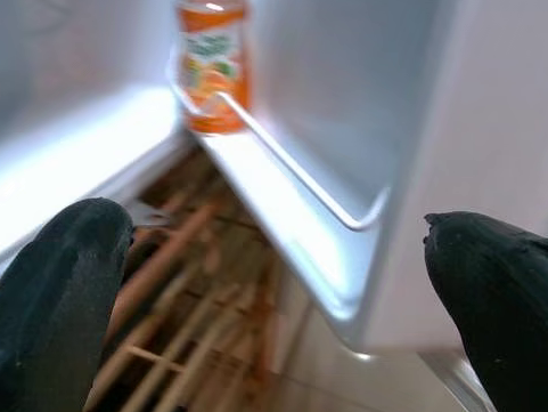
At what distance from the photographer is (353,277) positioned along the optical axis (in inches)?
9.31

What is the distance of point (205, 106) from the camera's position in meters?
0.36

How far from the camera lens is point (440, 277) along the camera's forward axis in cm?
10.0

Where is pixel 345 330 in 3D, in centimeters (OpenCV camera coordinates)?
(3.4, 6.0, 22.6)

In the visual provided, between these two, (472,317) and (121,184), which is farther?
(121,184)

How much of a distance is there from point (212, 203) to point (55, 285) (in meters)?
0.34

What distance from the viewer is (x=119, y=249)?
9.3cm

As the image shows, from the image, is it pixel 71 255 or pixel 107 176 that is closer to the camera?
pixel 71 255

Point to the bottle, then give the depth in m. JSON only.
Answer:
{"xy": [212, 32], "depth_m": 0.319}

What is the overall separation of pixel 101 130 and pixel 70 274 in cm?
40.5

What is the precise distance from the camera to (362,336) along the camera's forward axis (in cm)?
22.1

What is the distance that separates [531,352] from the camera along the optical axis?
2.89 inches

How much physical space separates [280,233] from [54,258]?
0.691ft

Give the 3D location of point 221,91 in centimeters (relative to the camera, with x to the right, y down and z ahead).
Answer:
(-4.1, -8.8, 34.9)

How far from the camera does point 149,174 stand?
404mm

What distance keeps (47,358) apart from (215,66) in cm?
30.2

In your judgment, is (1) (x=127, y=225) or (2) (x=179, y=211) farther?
(2) (x=179, y=211)

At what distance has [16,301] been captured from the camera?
0.06m
